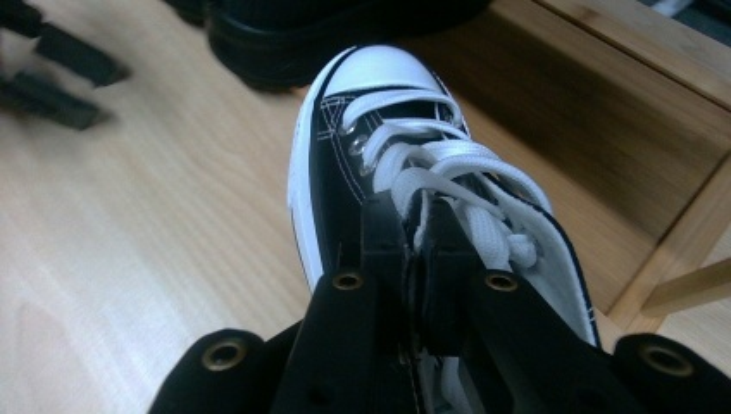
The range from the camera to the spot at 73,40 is 23 cm.
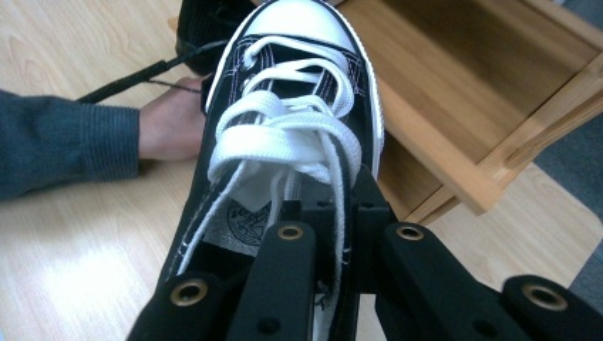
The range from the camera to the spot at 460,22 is 26 cm.
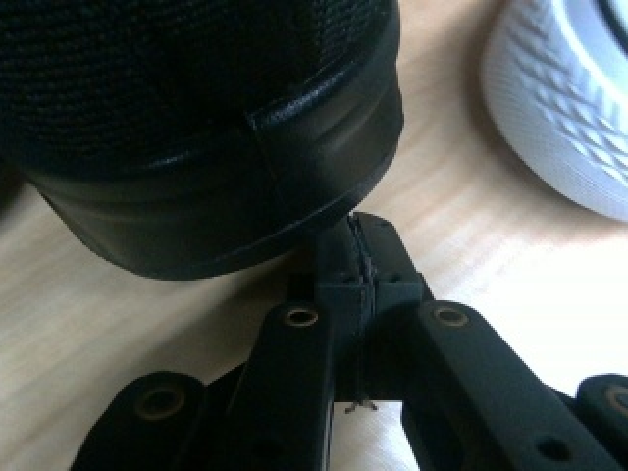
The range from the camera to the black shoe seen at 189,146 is 6 cm.
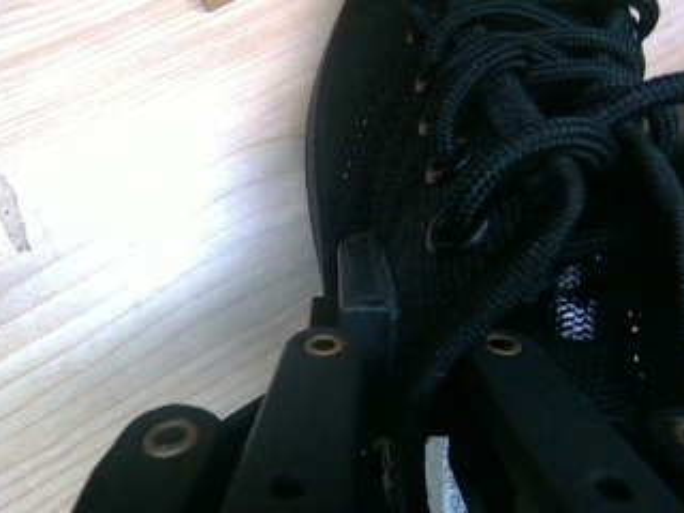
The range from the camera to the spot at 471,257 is 8 cm.
